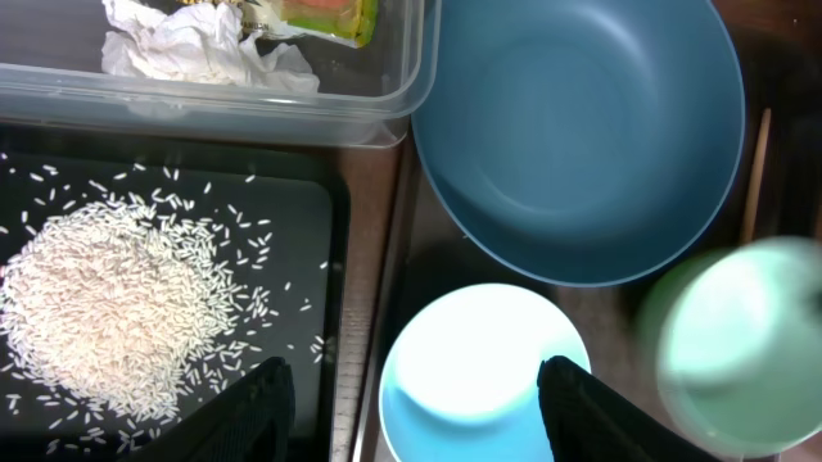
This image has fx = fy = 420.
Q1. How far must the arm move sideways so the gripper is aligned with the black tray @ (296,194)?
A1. Left 2.8 inches.

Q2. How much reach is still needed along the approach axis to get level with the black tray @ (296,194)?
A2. 6.5 inches.

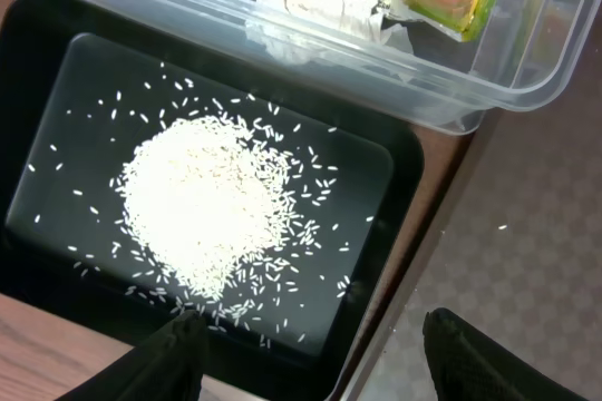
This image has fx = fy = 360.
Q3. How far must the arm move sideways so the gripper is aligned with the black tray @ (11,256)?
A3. Left 8.6 inches.

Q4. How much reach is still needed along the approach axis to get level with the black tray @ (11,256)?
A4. 5.7 inches.

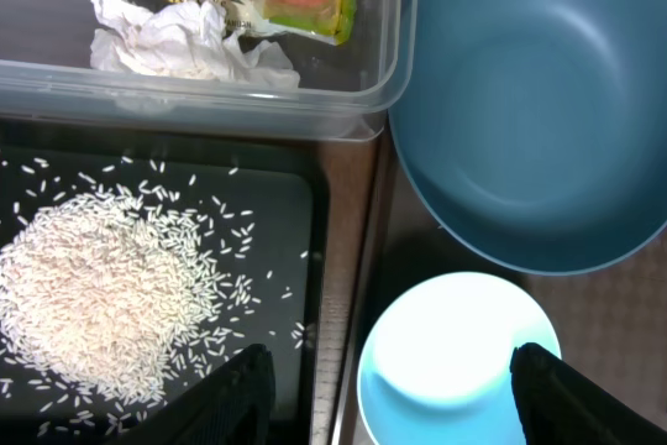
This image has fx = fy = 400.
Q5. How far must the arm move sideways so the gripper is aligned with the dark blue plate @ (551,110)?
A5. Right 4.5 inches.

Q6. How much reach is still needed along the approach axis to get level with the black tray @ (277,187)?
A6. 6.5 inches.

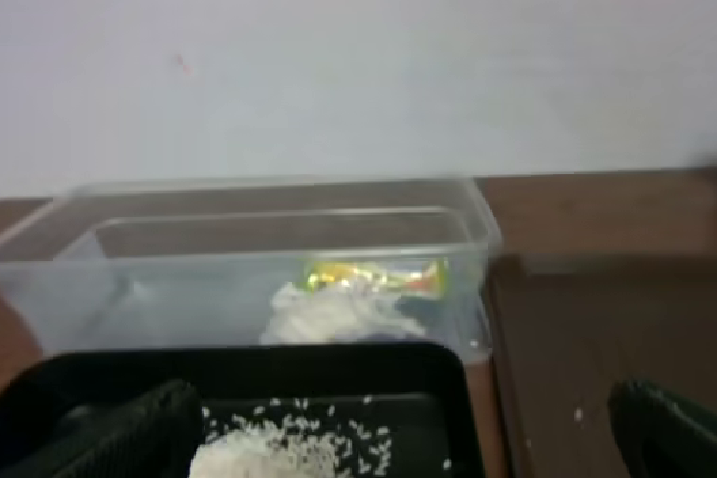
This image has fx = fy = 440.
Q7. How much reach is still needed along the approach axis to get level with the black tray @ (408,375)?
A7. 6.1 inches.

